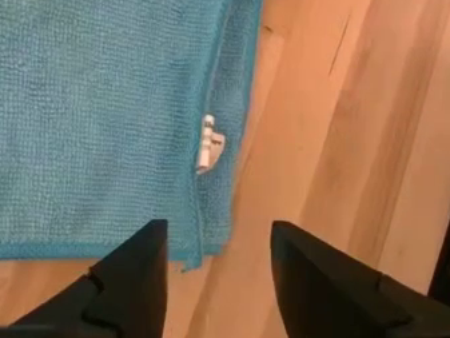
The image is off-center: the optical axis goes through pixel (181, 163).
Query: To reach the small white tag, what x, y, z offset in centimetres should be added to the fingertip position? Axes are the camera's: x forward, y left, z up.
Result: (8.5, -0.2, 2.6)
